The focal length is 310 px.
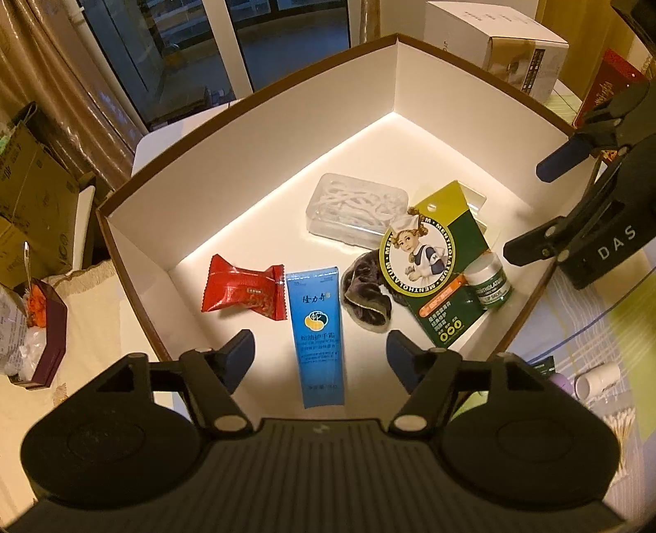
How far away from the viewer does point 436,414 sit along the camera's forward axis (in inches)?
2.51

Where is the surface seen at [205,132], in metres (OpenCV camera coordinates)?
(-0.092, -0.101, 0.203)

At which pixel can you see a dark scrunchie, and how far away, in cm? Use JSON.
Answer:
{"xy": [367, 293], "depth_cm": 22.7}

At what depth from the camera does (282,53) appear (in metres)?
1.291

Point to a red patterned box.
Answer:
(608,90)

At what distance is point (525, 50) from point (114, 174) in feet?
4.619

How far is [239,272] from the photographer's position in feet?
0.778

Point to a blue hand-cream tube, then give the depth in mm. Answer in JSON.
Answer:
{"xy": [316, 333], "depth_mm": 229}

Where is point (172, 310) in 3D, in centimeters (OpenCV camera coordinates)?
(-11.3, 3.2, 20.3)

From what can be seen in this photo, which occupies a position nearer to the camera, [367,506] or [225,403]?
[367,506]

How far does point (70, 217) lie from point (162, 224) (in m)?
0.891

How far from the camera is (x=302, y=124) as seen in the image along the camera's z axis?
0.266m

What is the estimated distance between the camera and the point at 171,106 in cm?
139.4

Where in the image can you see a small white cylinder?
(598, 378)

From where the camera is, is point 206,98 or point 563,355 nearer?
point 563,355

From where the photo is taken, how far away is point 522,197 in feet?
0.911

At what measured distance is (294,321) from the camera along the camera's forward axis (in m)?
0.237

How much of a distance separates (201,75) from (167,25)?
0.429 metres

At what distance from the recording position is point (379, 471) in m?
0.047

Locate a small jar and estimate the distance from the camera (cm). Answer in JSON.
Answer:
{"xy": [489, 281], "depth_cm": 20.7}

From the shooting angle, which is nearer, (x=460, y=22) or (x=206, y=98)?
(x=460, y=22)

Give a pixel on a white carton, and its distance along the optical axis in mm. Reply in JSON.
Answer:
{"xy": [491, 44], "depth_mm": 233}

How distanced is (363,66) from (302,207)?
15.7cm
